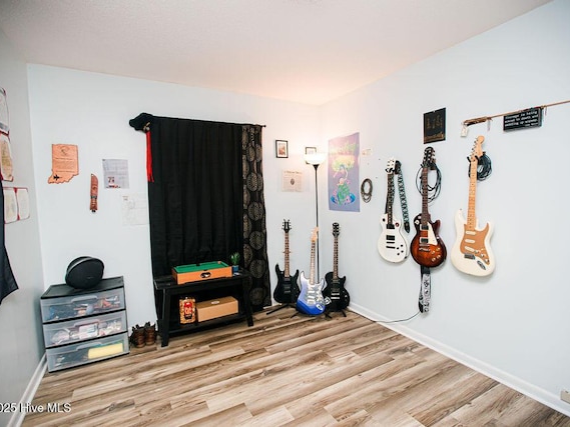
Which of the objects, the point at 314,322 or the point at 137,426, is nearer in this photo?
the point at 137,426

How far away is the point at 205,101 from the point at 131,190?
114cm

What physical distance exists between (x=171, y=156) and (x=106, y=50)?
3.13 feet

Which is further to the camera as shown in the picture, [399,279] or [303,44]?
[399,279]

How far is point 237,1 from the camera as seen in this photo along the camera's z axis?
1.69 metres

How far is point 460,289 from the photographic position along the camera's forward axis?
2233mm

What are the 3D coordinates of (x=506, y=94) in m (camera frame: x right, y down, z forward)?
(1.45, -0.78, 1.90)

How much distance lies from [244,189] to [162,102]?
1135mm

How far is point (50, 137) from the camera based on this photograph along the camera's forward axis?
2.54 m

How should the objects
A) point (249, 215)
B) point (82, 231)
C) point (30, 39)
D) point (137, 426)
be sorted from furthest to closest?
point (249, 215) → point (82, 231) → point (30, 39) → point (137, 426)

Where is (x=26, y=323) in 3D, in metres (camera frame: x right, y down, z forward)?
(-1.75, 0.75, 2.13)

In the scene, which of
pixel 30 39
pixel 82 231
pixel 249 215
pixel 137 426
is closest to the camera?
pixel 137 426

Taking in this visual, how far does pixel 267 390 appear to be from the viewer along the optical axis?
2.02 m

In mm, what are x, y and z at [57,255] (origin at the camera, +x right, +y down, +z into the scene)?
(-1885, 350, 2597)

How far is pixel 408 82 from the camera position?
2556 millimetres

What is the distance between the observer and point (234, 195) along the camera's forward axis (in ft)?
10.6

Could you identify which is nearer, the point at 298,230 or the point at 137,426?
the point at 137,426

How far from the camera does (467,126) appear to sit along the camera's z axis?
2.13 metres

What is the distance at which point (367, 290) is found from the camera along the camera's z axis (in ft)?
10.3

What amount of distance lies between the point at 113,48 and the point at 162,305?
2132 millimetres

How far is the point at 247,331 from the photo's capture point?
2.89 metres

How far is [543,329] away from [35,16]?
3.59m

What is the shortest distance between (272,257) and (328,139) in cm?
155
